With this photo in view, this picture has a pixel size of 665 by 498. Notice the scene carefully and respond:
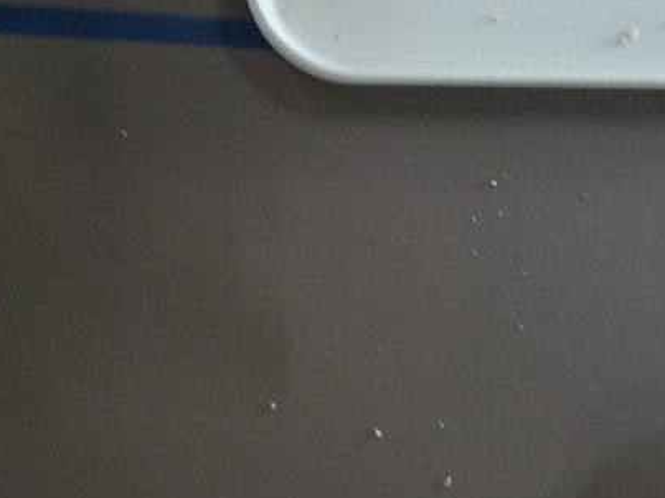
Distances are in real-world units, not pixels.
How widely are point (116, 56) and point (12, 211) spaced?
5.4 cm

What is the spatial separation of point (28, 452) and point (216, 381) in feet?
0.17

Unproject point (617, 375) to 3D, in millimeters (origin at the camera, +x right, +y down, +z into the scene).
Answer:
(96, 43, 256)

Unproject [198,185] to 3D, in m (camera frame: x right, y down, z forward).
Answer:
(-0.040, -0.019, 0.232)

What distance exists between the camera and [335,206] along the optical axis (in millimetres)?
239

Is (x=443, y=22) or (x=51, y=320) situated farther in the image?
(x=443, y=22)

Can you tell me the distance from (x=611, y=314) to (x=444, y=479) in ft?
0.26

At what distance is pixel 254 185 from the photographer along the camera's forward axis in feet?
0.77

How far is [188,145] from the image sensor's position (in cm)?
23.1

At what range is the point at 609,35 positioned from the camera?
0.26 m

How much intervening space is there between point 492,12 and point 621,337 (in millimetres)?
118

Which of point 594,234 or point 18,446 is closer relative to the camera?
point 18,446

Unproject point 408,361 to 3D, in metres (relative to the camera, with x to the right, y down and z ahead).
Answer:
(0.024, 0.035, 0.242)

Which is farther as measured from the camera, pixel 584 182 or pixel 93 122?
pixel 584 182

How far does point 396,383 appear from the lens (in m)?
0.24

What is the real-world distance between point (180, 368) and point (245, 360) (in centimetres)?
1.9

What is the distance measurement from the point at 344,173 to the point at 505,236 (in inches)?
2.27

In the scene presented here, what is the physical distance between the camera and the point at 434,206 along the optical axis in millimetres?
246

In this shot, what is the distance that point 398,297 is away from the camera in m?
0.24

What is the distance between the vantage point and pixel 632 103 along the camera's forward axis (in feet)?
0.86

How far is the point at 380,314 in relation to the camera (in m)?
0.24
